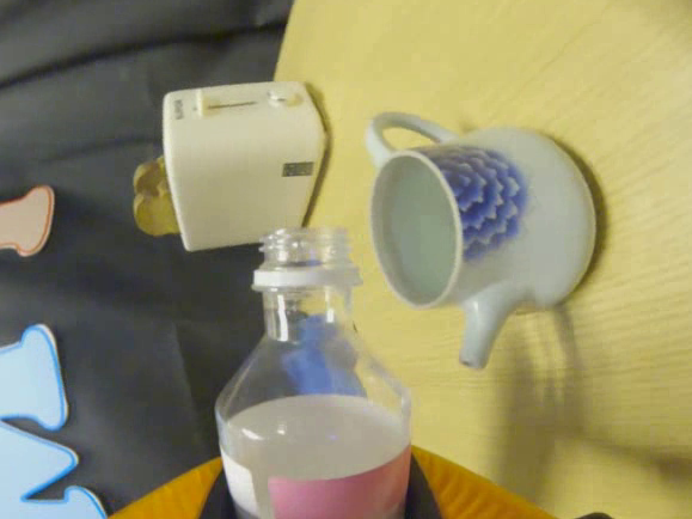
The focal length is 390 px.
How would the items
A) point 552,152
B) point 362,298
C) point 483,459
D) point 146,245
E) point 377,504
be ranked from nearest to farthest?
point 377,504 < point 552,152 < point 483,459 < point 362,298 < point 146,245

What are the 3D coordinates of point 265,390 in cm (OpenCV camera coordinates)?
(-2.2, 4.1, 9.7)

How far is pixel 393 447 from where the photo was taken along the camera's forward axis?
0.315 ft

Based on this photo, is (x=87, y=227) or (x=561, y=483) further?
(x=87, y=227)

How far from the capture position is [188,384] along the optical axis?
45.1 centimetres

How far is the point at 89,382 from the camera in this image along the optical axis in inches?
15.99

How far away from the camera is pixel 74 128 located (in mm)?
547

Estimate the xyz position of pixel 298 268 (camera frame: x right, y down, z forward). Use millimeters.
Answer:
(-13, 3, 105)

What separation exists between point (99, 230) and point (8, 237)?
0.185 metres

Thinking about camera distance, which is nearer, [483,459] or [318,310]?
[318,310]

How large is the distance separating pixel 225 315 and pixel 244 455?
44.3cm

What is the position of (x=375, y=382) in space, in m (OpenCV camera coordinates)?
(0.009, 0.040, 0.104)

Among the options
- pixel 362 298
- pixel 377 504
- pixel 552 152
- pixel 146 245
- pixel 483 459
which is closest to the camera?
pixel 377 504

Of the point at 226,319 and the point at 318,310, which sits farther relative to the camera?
the point at 226,319

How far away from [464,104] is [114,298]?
508 mm

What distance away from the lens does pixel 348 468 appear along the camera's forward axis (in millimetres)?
88

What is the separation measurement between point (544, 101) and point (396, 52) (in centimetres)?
14.3

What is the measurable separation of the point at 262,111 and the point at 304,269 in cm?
34.0

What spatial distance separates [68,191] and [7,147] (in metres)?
0.236

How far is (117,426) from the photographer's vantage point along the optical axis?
392 mm

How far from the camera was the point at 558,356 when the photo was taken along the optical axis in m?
0.161

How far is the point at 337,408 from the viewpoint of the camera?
0.310 feet

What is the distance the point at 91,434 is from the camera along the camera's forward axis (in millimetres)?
374
